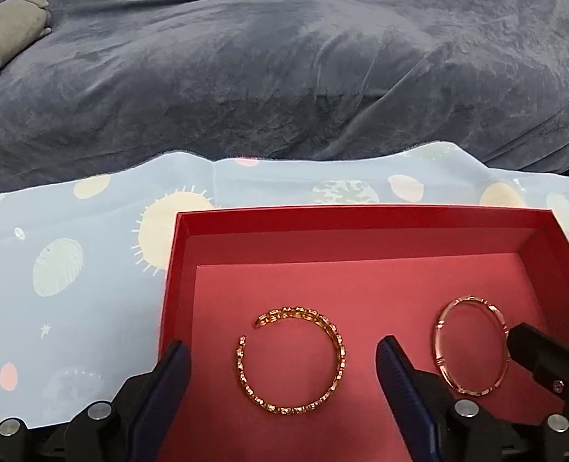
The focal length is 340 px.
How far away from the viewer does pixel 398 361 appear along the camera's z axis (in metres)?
0.10

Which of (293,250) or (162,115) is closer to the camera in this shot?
(293,250)

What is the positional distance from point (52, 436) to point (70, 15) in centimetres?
118.0

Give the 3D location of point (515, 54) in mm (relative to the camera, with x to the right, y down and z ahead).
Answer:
(596, -469, 638)

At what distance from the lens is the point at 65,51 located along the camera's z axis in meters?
0.58

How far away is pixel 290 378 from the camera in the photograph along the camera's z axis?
6.40 inches

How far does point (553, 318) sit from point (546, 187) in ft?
0.54

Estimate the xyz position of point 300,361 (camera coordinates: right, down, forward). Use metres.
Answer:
(0.009, 0.068, 0.168)

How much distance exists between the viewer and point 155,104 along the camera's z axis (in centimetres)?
57.8

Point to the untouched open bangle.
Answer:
(290, 360)

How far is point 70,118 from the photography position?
1.831 feet

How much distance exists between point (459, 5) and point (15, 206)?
1.12 m

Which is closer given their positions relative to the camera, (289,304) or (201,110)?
(289,304)

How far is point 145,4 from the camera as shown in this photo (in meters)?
0.75

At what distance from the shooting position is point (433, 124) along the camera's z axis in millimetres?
680

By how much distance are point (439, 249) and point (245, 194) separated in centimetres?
14.1

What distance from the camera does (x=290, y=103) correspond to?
61.7cm

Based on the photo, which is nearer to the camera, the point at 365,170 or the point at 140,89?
the point at 365,170
